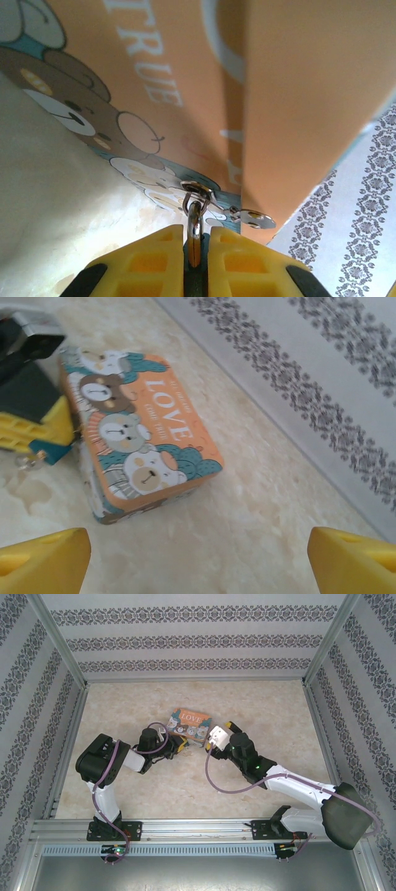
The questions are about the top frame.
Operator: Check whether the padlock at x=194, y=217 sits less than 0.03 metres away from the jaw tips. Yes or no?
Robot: yes
